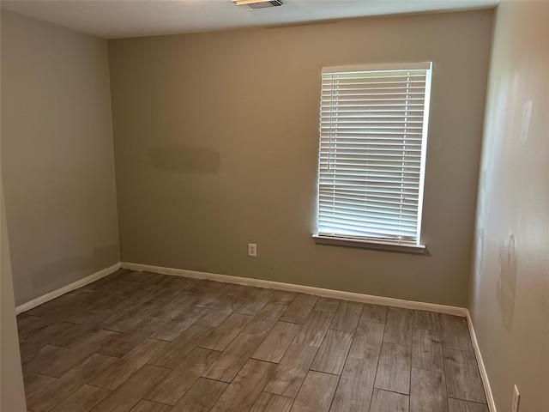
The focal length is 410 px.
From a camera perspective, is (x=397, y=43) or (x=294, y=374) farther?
(x=397, y=43)

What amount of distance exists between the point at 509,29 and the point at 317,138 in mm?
1561

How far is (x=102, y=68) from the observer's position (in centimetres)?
395

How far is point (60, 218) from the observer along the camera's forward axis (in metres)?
3.61

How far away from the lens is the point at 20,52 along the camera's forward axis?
3.15 metres

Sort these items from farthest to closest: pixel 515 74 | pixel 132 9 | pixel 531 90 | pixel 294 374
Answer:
pixel 132 9
pixel 294 374
pixel 515 74
pixel 531 90

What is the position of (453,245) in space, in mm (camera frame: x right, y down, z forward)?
(1419, 317, 3230)

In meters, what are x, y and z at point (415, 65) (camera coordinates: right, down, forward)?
(1.07, -1.06, 3.09)

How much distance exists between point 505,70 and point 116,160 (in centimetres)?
349

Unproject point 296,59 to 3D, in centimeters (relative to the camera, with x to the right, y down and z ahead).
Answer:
(18, -123, 342)

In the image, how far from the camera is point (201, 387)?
236 cm

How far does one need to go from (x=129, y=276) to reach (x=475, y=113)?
136 inches

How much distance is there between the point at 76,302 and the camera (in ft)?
11.5

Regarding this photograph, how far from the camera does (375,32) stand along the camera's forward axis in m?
3.18

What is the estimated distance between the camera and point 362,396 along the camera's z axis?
7.50 ft

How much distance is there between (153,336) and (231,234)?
1.26 meters

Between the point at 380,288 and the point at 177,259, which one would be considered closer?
the point at 380,288

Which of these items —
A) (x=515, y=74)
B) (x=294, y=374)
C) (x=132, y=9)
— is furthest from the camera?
(x=132, y=9)

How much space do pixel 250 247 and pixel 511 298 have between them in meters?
2.39

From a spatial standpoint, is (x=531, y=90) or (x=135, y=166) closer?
(x=531, y=90)

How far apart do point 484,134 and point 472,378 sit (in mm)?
1656

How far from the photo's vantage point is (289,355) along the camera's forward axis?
8.84 feet

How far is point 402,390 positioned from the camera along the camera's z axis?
234cm
